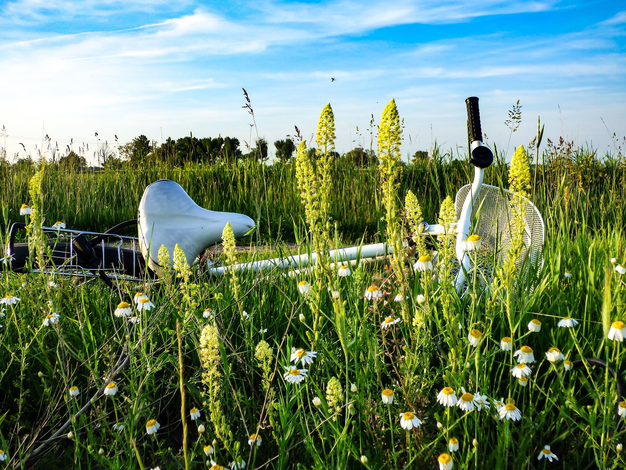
How far is the mesh basket from me, looking through this camera (meters)? Estimated at 1.57m.
